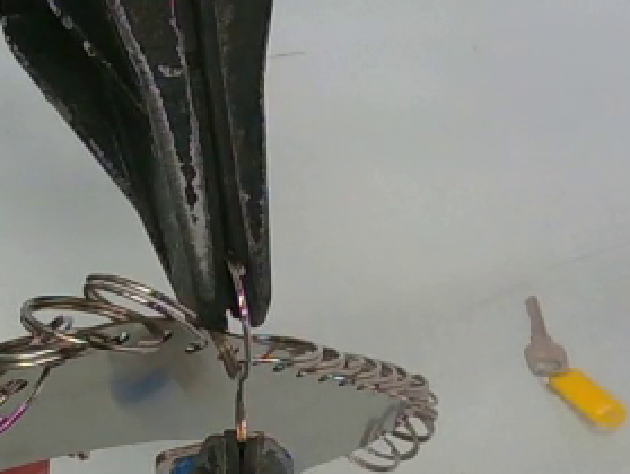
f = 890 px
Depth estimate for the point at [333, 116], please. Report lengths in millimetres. 574
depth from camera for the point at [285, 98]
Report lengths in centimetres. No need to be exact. 57
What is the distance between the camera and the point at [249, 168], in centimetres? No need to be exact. 14
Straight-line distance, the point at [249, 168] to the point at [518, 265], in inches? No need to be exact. 17
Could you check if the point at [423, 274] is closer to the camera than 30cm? No.
